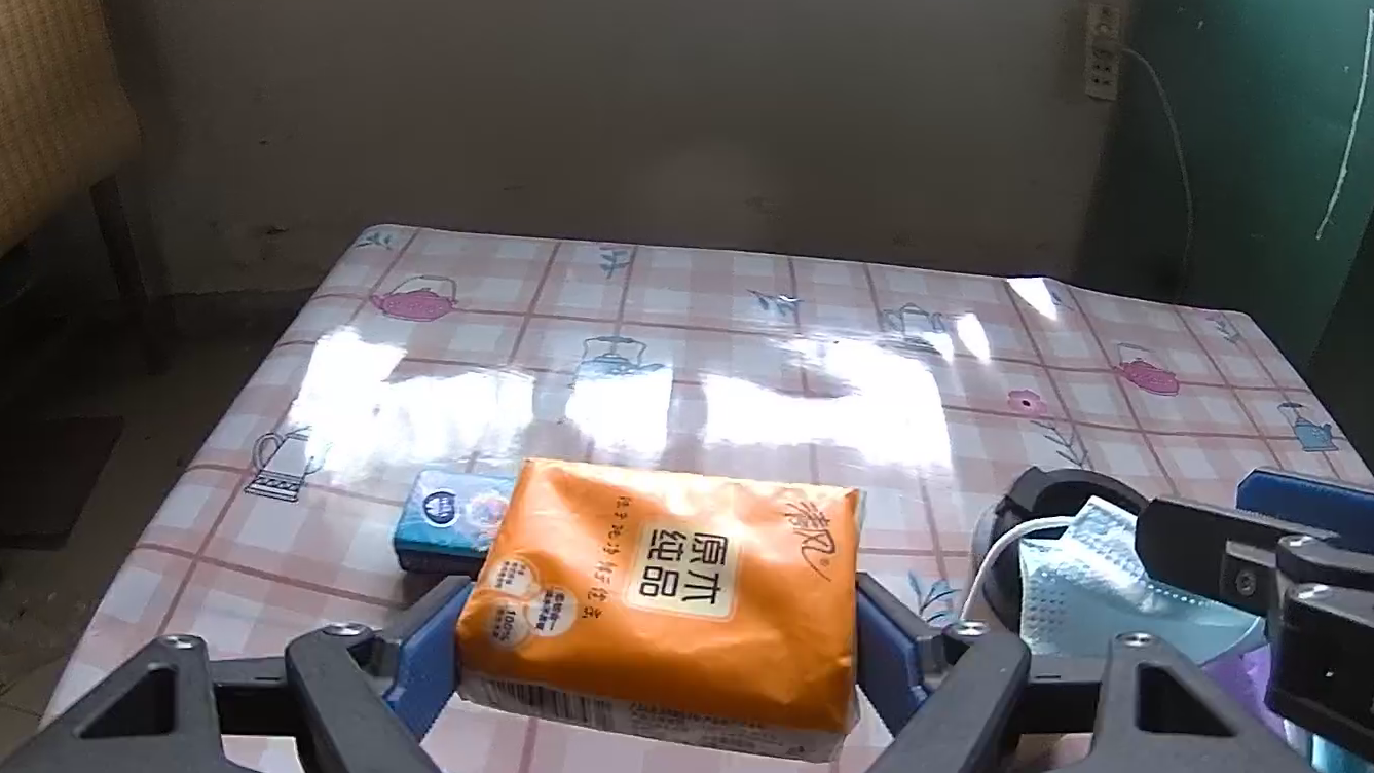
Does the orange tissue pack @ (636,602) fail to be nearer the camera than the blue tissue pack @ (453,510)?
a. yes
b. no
b. no
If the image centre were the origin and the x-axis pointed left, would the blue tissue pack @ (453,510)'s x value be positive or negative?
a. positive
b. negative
a. positive
